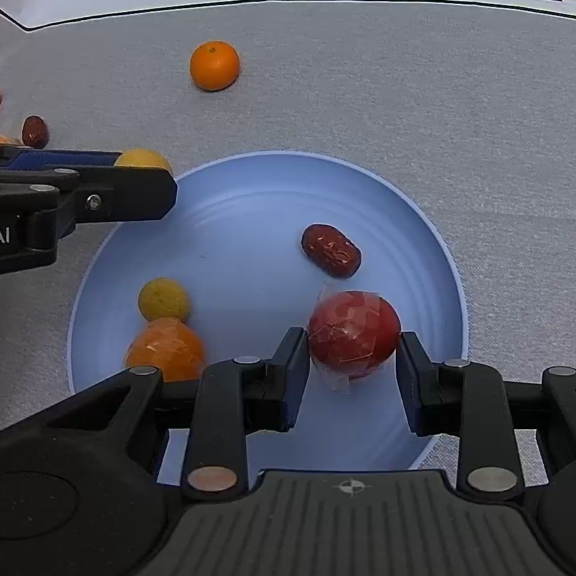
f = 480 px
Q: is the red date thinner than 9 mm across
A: No.
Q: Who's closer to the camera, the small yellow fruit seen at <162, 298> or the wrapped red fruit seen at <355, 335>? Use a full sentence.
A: Comparing the small yellow fruit seen at <162, 298> and the wrapped red fruit seen at <355, 335>, the smaller distance from the camera belongs to the wrapped red fruit.
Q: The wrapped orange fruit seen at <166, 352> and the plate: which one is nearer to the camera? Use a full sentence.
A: The wrapped orange fruit seen at <166, 352> and the plate differ in depth, and the closer of them is the wrapped orange fruit.
